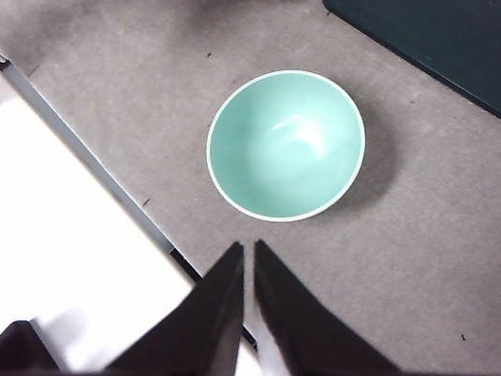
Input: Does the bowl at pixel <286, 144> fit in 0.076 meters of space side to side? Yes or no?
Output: No.
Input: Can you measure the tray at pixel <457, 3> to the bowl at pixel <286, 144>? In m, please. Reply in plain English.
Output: The estimated distance from the bowl at pixel <286, 144> to the tray at pixel <457, 3> is 0.192 meters.
